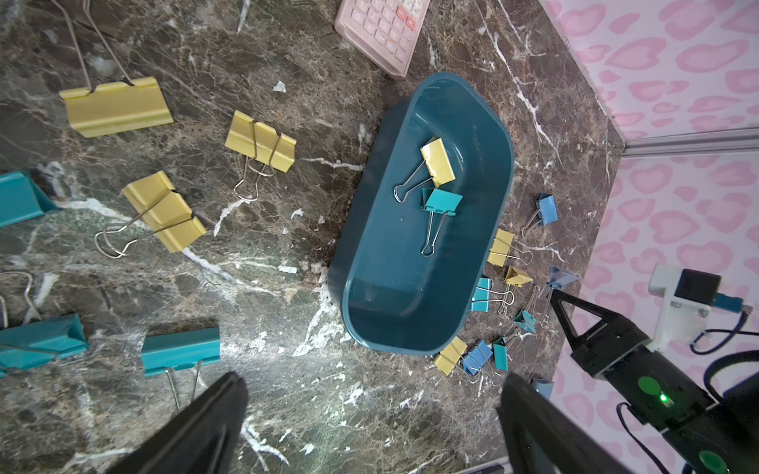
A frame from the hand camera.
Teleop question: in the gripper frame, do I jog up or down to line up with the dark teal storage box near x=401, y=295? It's down.
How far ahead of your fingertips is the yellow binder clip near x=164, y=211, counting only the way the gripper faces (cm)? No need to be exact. Around 11 centimeters forward.
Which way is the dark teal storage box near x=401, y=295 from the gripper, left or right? My answer: right.
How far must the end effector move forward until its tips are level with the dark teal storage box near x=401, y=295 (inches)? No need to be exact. 8 inches or so.
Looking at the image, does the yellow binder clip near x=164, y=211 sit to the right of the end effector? Nope.
